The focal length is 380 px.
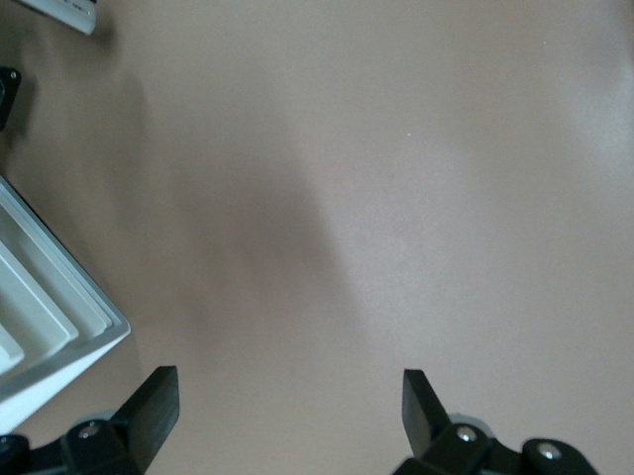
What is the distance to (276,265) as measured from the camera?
379 millimetres

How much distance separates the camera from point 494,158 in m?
0.367

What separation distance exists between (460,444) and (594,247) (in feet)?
1.165

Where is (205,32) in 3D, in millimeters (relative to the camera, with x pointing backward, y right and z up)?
(-371, -111, 202)

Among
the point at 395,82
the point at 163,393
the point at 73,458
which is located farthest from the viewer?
the point at 395,82

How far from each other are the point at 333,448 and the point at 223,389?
4.98 inches

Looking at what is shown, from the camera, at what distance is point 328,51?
0.368 m

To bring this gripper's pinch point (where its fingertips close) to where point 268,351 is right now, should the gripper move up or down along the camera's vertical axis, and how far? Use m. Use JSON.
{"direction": "down", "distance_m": 0.053}

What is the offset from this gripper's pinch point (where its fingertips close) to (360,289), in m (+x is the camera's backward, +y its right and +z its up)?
(-0.214, 0.051, 0.010)

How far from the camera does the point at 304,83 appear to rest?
37.0cm

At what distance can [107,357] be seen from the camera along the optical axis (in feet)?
1.280

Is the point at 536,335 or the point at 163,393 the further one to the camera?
the point at 536,335

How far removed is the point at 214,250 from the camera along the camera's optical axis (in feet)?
1.250

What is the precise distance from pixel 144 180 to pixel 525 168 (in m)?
0.373

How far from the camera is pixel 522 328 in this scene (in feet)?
1.226

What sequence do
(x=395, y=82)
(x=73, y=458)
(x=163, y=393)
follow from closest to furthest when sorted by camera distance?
(x=73, y=458)
(x=163, y=393)
(x=395, y=82)

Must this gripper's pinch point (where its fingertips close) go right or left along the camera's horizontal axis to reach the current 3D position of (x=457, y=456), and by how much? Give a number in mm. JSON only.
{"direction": "right", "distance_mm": 45}

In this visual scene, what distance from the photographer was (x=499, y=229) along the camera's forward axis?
0.370 metres

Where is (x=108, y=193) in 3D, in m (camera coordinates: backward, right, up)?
(-0.382, -0.212, 0.046)

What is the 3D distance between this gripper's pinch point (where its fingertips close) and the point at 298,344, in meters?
0.224

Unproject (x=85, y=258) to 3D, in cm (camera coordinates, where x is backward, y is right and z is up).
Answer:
(-38.6, -23.7, -2.0)

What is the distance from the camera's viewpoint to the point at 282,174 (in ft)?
1.230

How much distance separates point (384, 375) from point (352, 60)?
31.0 cm

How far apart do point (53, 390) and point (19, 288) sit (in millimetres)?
113

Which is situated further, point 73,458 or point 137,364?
point 137,364

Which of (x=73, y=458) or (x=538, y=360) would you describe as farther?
(x=538, y=360)

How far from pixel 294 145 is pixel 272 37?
0.107 metres
